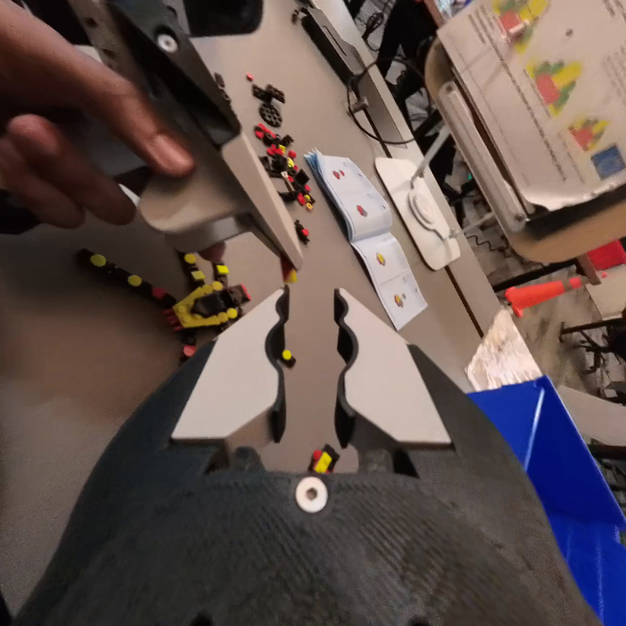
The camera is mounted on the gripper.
- est. distance the open instruction booklet @ (365, 230) to the table @ (321, 220): 0.069 metres
- the open instruction booklet @ (365, 230) z-depth: 0.364 metres
- point (124, 600) observed depth: 0.038 metres
- point (124, 600) to point (267, 51) straight line: 0.544 metres
